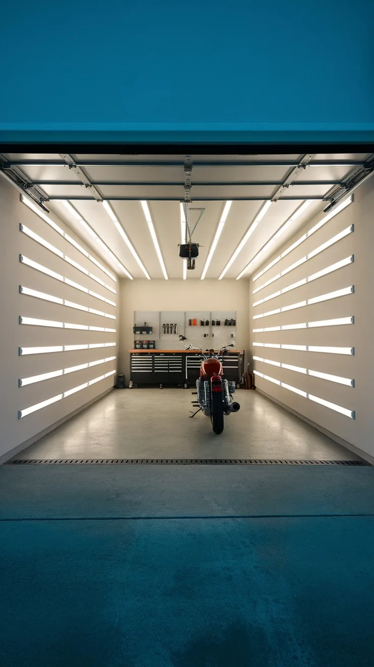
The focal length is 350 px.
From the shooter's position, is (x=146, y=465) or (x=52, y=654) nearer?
(x=52, y=654)

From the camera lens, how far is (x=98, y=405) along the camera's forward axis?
22.2ft

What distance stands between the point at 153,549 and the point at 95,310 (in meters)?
5.67

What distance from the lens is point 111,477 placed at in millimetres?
3012

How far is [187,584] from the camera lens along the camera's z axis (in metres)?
1.66

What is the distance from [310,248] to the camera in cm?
518

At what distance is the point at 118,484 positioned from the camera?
286 centimetres

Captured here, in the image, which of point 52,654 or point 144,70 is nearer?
point 52,654

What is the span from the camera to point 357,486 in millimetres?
2832

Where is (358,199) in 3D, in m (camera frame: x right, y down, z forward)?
(1.83, -1.42, 3.75)

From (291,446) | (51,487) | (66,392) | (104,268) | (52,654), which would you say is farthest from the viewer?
(104,268)

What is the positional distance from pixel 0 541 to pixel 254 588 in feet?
4.70

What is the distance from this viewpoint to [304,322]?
5.34m

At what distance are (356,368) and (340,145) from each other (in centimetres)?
247

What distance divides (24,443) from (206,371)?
2.48 meters

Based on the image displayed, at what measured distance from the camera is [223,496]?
103 inches

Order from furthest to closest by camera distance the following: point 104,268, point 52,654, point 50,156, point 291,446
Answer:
point 104,268
point 291,446
point 50,156
point 52,654

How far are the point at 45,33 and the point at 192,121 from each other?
32.2 inches

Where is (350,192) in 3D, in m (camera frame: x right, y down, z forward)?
(1.79, -1.54, 3.85)

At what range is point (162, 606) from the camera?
152cm

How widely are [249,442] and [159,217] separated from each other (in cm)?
331

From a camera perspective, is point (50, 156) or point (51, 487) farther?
point (50, 156)

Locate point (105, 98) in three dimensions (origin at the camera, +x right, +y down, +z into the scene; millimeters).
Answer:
(-380, -1094, 1641)
